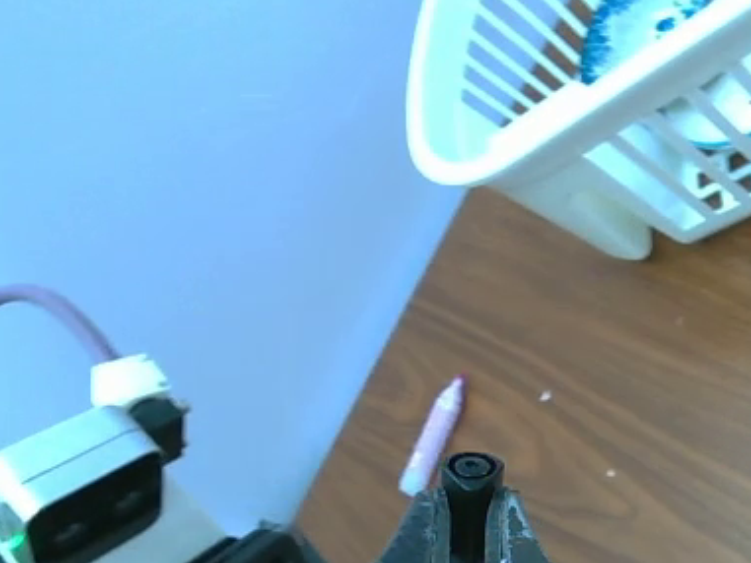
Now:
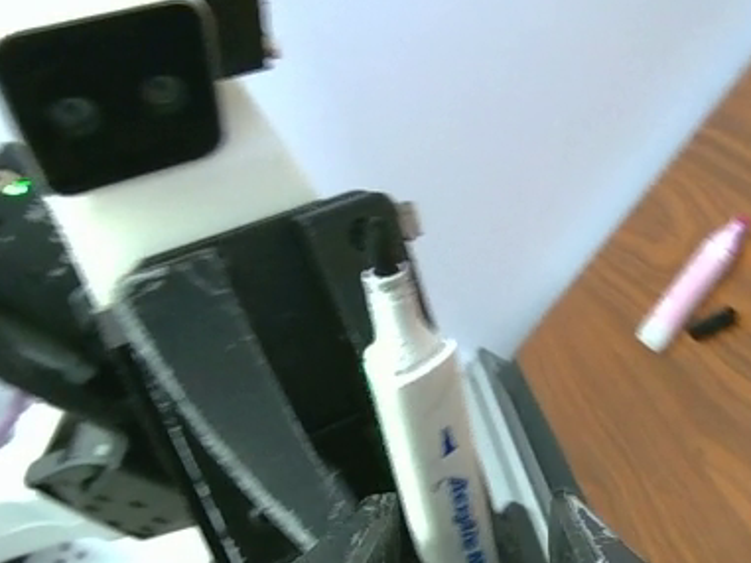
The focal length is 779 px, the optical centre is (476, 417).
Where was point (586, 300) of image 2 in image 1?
[349, 461]
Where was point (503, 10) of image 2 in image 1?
[223, 232]
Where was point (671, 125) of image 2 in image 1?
[388, 300]
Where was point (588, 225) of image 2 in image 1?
[336, 394]
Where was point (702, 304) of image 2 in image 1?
[444, 450]
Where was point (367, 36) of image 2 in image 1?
[100, 271]
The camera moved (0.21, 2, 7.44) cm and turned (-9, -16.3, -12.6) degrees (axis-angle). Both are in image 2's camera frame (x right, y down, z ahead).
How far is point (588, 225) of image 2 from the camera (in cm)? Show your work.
Same point in image 1: (336, 394)
Lens distortion: small
Without the rotation = (336, 394) rotated by (9, 16.3, 12.6) degrees = (580, 265)
Disparity in y = 265 - 225 = 40 px
Pixels from centre = 265 - 417 = -152 px
Depth = (focal length * move down - pixels from centre * move ahead) / disparity = (779 * 2 - (-152) * 7.44) / 40 = (1558 - (-1130.88)) / 40 = 2688.88 / 40 = 67.2 cm
